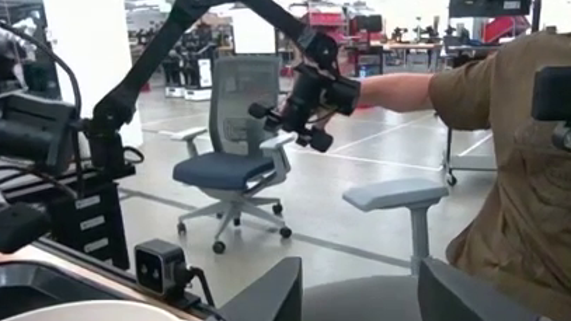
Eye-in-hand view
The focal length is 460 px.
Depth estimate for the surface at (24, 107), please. approximately 47.3 cm
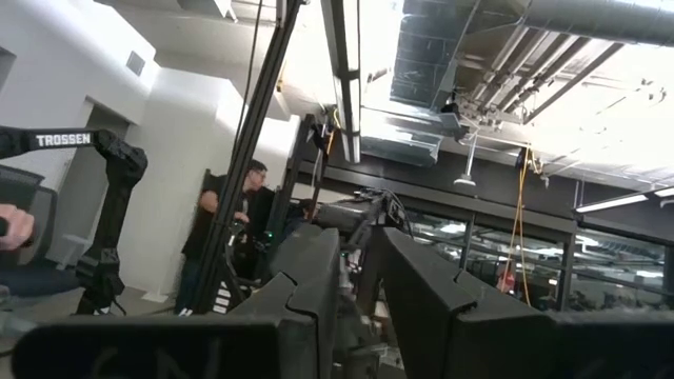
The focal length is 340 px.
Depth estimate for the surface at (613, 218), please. approximately 378.6 cm
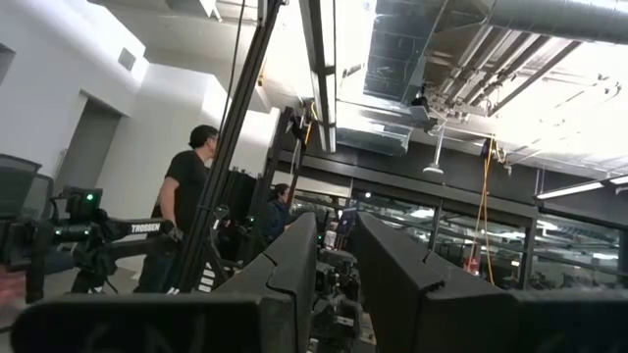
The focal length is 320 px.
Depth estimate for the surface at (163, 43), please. approximately 326.2 cm
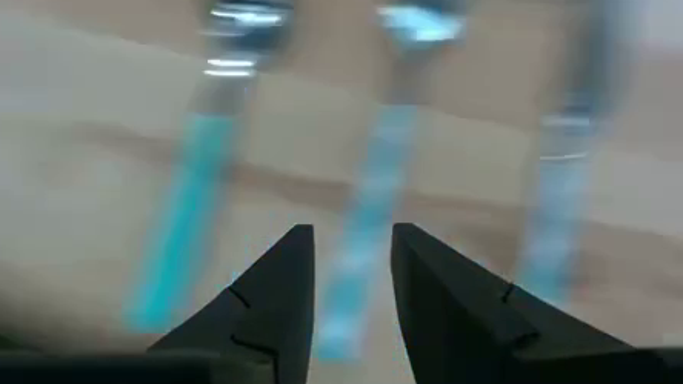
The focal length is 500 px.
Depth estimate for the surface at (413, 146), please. approximately 22.6 cm
